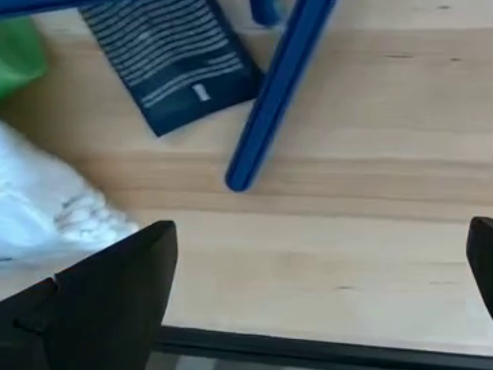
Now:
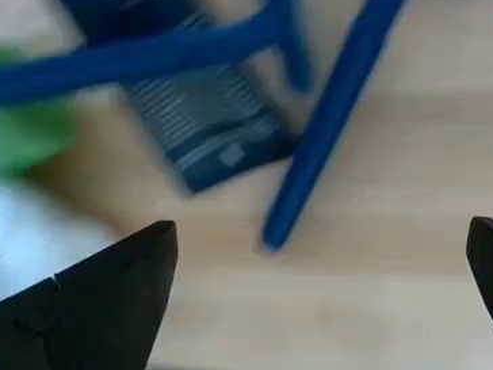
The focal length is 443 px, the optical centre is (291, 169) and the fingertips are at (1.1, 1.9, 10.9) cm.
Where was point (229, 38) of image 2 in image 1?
out of view
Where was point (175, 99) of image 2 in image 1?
[141, 33]
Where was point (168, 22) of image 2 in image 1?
out of view
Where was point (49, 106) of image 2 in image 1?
[15, 30]
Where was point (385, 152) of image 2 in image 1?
[344, 95]
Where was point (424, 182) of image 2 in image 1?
[382, 124]
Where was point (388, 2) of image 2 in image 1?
out of view
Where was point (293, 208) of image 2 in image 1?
[254, 152]
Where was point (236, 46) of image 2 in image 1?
out of view
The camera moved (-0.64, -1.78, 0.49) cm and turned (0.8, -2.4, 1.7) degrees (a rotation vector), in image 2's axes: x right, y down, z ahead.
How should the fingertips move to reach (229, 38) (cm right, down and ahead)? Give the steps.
Same point in image 1: out of view, so can't triangulate
Depth by eye ≈ 10.9 cm
Right of the camera = (x − centre x) × depth / focal length = (229 − 291) × 10.9 / 443 = -1.5 cm
Down from the camera = (y − centre y) × depth / focal length = (38 − 169) × 10.9 / 443 = -3.2 cm
From the fingertips = (right, down, depth) − fingertips = (-1.5, -3.2, 10.9) − (1.1, 1.9, 10.9) = (-2.6, -5.1, 0.0) cm
Would the fingertips close on that exact spot? no
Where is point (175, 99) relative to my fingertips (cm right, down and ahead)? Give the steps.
Same point in image 1: (141, 33)
Lens distortion: small
With the camera's turn undone = (141, 33) rotated by (-0.8, 2.4, -1.7) degrees = (158, 46)
Disparity in y = 46 − 99 = -53 px
Pixels from centre = 46 − 169 = -123 px
Depth = (focal length × move down − pixels from centre × move ahead) / disparity = (443 × (-1.78) − (-123) × 0.49) / (-53) = (-788.54 − (-60.27)) / (-53) = -728.27 / (-53) = 13.7 cm
Right of the camera = (x − centre x) × depth / focal length = (175 − 291) × 13.7 / 443 = -3.6 cm
Down from the camera = (y − centre y) × depth / focal length = (99 − 169) × 13.7 / 443 = -2.2 cm
From the fingertips = (right, down, depth) − fingertips = (-3.6, -2.2, 13.7) − (1.1, 1.9, 10.9) = (-4.7, -4.1, 2.8) cm
Would the fingertips close on that exact spot? no
